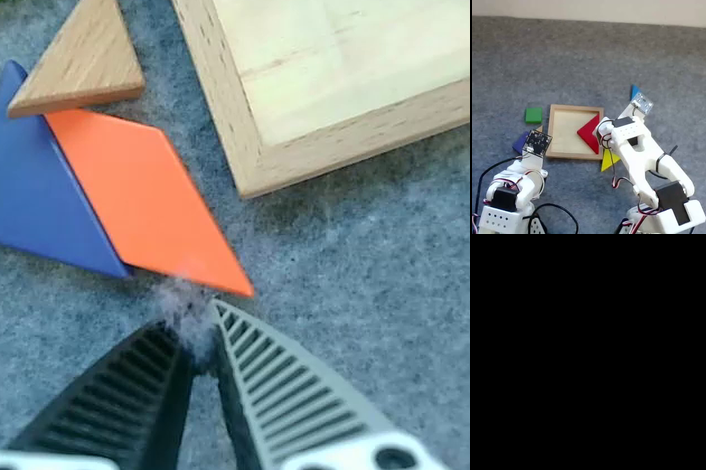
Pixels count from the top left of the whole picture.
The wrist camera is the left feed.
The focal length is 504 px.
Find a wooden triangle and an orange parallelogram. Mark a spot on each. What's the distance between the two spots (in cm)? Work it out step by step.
Wooden triangle: at (85, 56), depth ≈ 12.6 cm
Orange parallelogram: at (141, 200), depth ≈ 12.7 cm
Gap in the image plane ≈ 3.8 cm
Depth gap = 12.7 - 12.6 = 0.1 cm
Total distance = sqrt(gap in the image plane^2 + depth gap^2) = sqrt(3.8^2 + 0.1^2) = 3.8 cm
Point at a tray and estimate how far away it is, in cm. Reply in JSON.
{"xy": [371, 66], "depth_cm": 13.0}
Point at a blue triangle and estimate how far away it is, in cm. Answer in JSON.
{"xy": [25, 189], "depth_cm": 12.9}
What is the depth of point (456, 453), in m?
0.126
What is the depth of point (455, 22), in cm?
12.9
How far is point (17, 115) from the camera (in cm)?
12.1
